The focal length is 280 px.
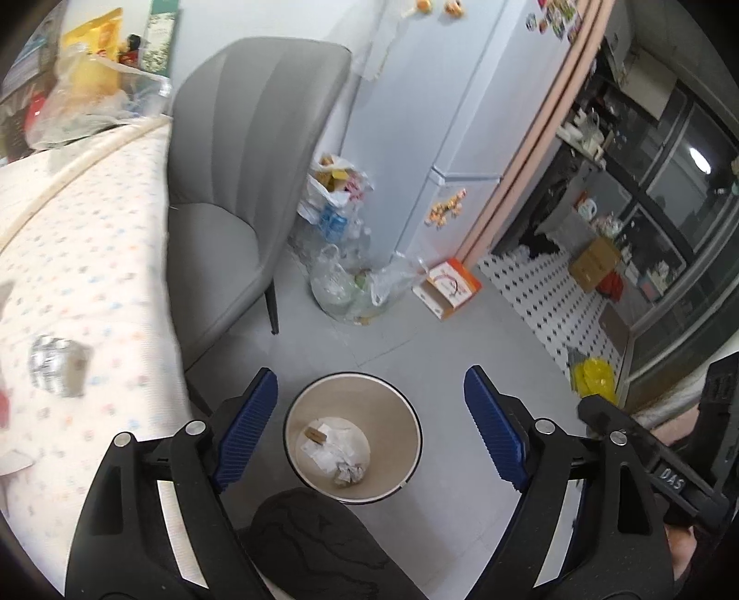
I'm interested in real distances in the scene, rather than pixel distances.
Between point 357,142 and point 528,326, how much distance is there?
1.27m

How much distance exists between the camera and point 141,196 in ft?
0.69

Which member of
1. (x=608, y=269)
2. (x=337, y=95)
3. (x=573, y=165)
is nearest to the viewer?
(x=337, y=95)

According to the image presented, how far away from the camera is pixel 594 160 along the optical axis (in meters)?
1.43

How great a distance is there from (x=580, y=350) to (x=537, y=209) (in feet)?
3.05

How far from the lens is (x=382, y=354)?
3.423 ft

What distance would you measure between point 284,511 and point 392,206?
98.5 cm

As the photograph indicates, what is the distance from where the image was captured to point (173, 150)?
1.762ft

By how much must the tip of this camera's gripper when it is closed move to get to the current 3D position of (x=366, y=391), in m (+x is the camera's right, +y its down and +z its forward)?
(-0.007, 0.155, 0.412)

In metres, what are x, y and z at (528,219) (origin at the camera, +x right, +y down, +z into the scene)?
(0.964, -0.459, 1.486)

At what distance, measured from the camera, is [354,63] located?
772 millimetres

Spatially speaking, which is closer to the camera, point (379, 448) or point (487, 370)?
point (379, 448)

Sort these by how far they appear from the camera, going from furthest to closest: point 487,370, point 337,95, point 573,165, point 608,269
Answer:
point 608,269 > point 573,165 > point 487,370 > point 337,95

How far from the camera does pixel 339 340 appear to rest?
3.380 feet

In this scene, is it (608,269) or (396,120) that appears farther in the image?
(608,269)

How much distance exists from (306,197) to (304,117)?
0.59m

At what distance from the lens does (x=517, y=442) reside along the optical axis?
2.62 inches

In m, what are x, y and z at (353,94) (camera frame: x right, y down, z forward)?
(-0.066, -0.805, 0.929)

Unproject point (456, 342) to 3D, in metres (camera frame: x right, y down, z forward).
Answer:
(0.373, 0.203, 1.174)

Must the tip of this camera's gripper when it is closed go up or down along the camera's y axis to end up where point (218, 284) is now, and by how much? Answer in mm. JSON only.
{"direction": "up", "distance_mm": 58}

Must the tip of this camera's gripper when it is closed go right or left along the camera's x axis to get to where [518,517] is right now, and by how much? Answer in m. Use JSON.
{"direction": "right", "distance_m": 0.034}

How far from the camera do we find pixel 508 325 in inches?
52.75

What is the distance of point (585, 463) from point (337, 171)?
3.751 ft

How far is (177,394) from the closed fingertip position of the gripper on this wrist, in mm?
125

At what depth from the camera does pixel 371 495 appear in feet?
1.28

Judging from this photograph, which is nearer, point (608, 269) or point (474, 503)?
point (474, 503)

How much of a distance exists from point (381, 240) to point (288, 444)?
880 mm
